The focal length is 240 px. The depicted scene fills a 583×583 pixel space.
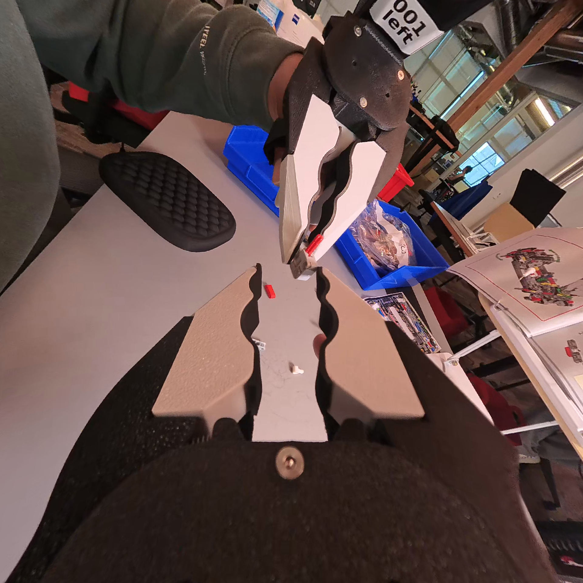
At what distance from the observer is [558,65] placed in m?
3.77

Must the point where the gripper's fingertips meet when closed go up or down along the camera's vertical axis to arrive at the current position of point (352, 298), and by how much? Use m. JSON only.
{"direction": "down", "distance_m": 0.018}

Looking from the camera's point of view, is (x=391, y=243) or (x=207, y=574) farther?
(x=391, y=243)

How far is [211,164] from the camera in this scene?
1.565 ft

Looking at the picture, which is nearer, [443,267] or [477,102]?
[443,267]

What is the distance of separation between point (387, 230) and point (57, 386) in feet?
2.01

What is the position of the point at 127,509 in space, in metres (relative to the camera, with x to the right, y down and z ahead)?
(-0.029, 0.039, 0.043)

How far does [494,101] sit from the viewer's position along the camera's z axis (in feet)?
15.21

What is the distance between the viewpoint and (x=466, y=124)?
16.100 feet

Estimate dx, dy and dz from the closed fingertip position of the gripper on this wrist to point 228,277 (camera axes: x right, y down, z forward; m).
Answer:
(-0.088, -0.005, 0.190)

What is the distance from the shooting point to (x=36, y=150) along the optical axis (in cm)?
19.9

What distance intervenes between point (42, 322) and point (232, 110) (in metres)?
0.26

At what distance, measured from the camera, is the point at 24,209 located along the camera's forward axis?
0.646ft

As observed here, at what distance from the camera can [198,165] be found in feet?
1.48

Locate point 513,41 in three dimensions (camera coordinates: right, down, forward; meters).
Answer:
(3.485, -3.923, 3.832)

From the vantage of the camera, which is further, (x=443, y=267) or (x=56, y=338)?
(x=443, y=267)

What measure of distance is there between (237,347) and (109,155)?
0.39m

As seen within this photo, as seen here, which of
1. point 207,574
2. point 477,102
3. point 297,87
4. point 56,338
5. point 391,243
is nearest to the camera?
point 207,574

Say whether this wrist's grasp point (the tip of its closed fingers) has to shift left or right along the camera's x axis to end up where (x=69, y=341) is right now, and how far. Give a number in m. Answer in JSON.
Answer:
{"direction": "left", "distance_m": 0.188}

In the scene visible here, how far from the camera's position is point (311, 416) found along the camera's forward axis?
29.2 cm

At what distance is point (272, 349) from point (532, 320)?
397 millimetres

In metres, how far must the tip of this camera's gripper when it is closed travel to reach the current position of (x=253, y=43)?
0.20

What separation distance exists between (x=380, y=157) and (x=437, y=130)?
11.244 ft

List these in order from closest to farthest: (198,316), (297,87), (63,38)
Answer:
(198,316), (297,87), (63,38)

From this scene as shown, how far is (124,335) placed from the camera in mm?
232

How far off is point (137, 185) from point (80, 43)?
0.13 m

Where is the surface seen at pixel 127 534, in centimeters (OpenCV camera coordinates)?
(-2.7, 4.0, 4.1)
